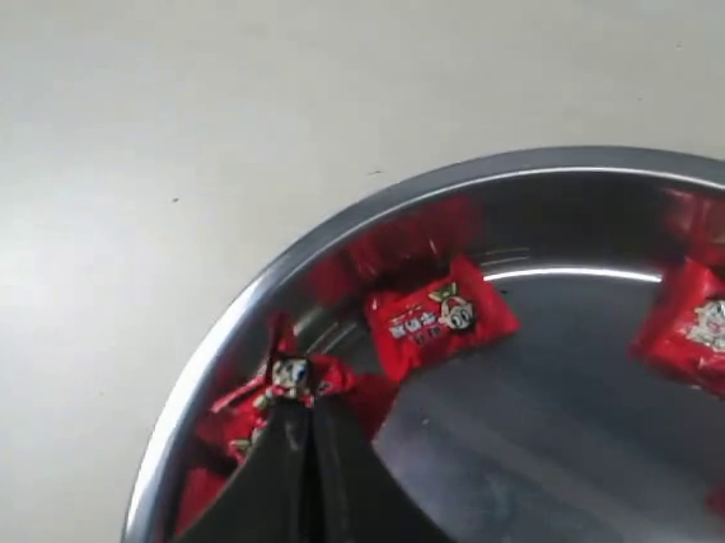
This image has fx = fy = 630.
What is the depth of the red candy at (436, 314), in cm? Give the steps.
Physical size ~ 4.1 cm
Opposite edges: (374, 341), (495, 290)
Size in the image = sqrt((495 - 374)**2 + (341 - 290)**2) = 131 px
Depth = focal length * physical size / size in the image = 630 * 4.1 / 131 = 19.7 cm
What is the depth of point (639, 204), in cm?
17.9
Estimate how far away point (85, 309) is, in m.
0.233
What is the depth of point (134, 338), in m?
0.226
